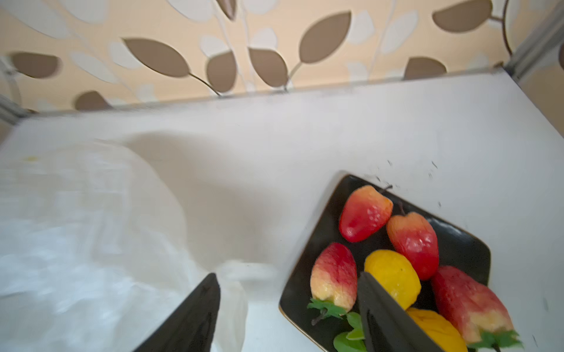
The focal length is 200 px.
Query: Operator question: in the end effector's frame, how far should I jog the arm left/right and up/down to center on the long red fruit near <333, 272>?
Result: To center the long red fruit near <333, 272> on the tool axis, the gripper moves 5 cm right and 11 cm down.
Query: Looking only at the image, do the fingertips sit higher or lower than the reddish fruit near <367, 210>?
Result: The fingertips are lower in the image.
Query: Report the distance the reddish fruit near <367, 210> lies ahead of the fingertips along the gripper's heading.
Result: Measured along the approach axis, the fingertips are short of the reddish fruit near <367, 210> by 14 cm.
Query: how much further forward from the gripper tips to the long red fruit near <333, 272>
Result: Along the gripper's pointing direction, the long red fruit near <333, 272> lies ahead of the fingertips by 9 cm.
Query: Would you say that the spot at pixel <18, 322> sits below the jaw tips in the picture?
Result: Yes.
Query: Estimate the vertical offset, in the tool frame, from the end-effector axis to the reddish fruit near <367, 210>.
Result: The TCP, moving up or down in the end effector's frame to center on the reddish fruit near <367, 210>, needs to go 7 cm down.
